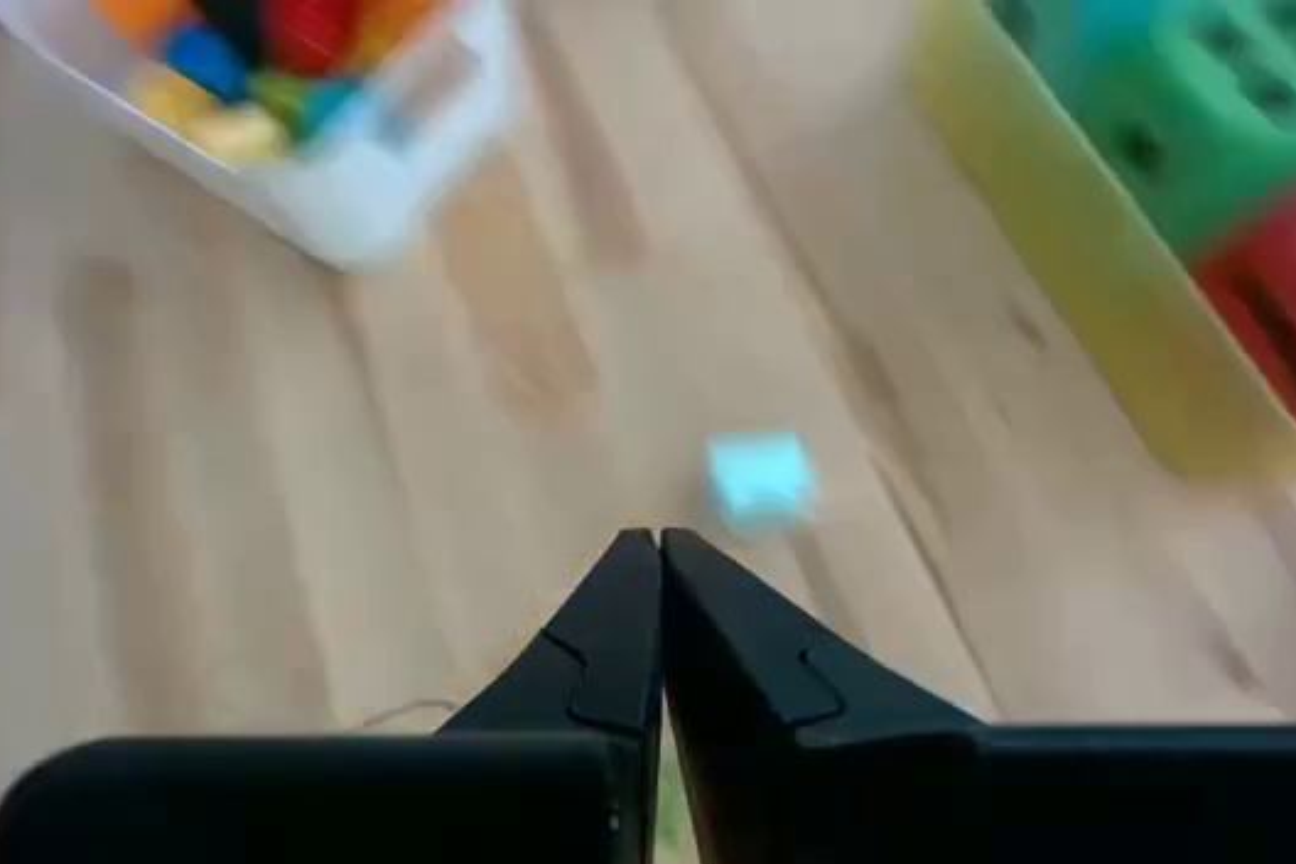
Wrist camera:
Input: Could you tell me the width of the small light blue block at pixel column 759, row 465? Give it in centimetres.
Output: 3.6
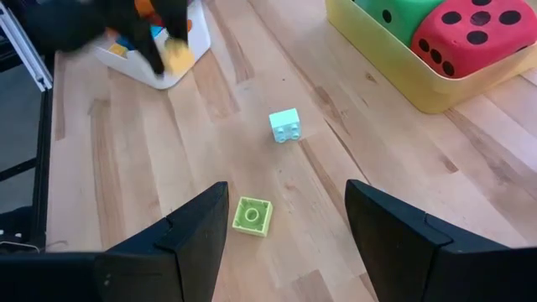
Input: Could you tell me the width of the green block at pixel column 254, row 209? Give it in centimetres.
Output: 3.5
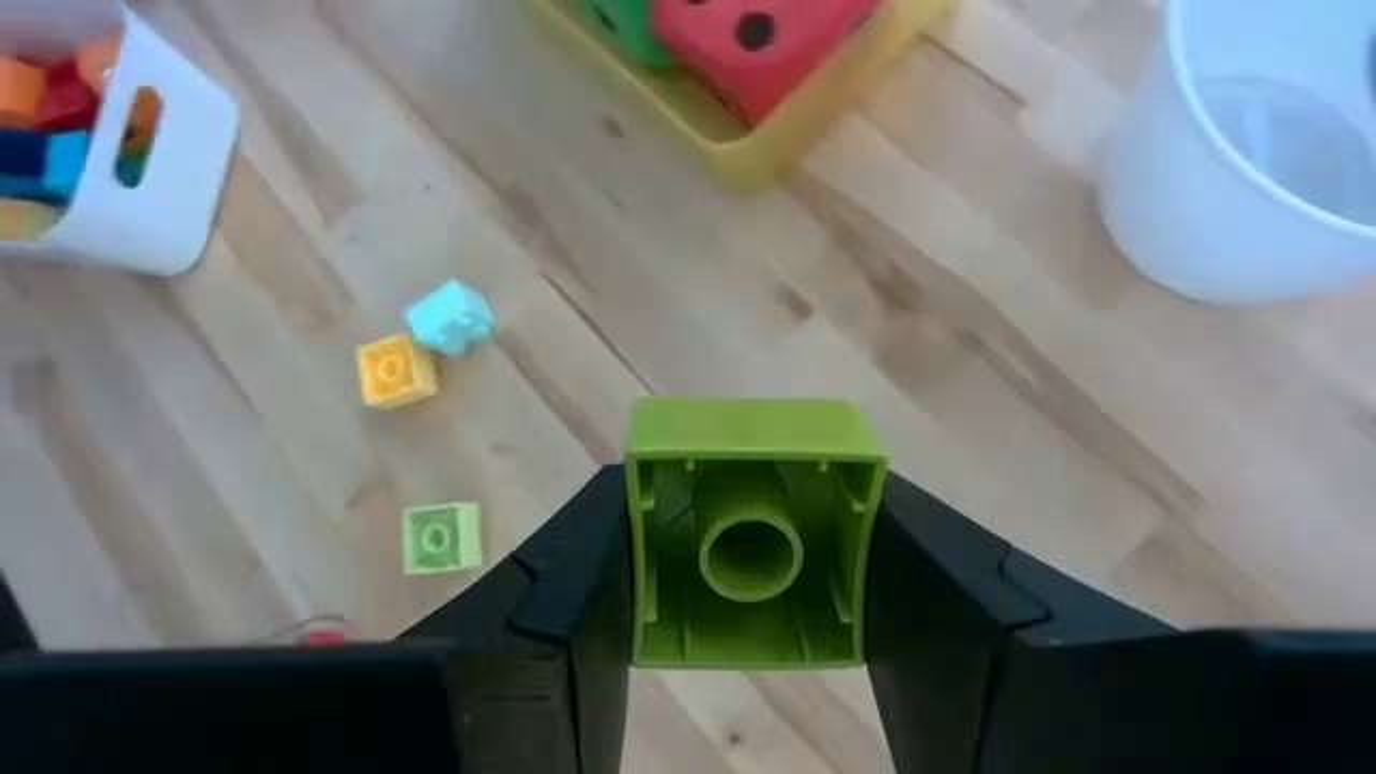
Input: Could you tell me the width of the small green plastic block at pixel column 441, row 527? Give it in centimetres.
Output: 3.9
